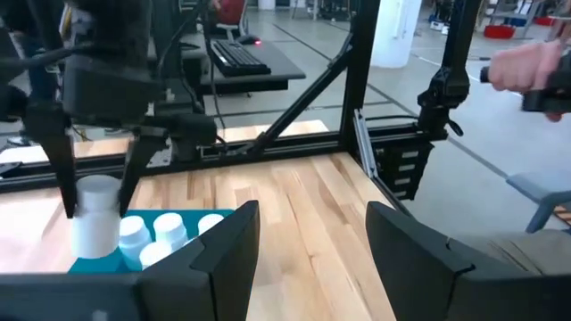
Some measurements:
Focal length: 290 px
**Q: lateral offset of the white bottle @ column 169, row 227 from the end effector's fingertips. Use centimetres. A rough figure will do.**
Looks like 16cm left.

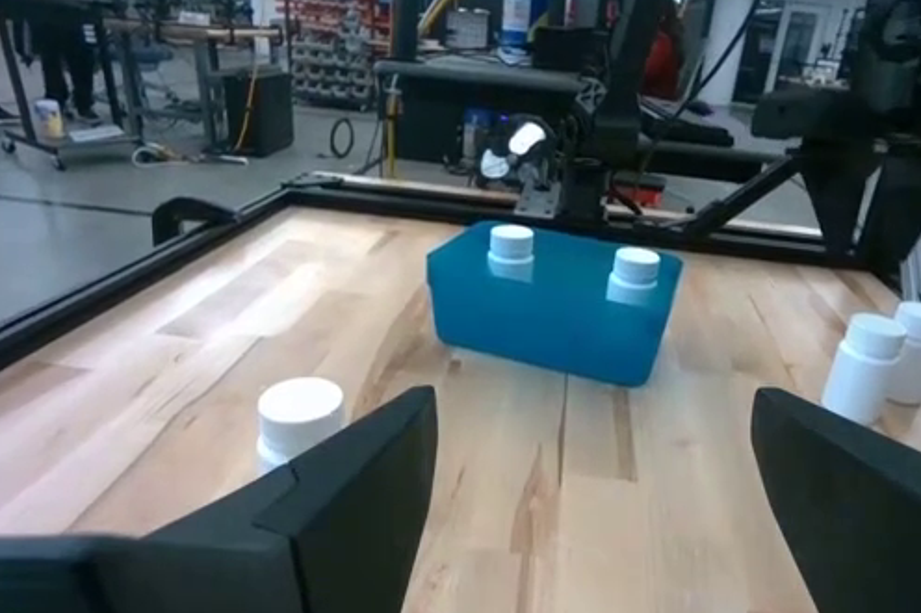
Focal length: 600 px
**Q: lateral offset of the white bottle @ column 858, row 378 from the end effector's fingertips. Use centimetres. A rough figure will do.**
Looks like 22cm right.

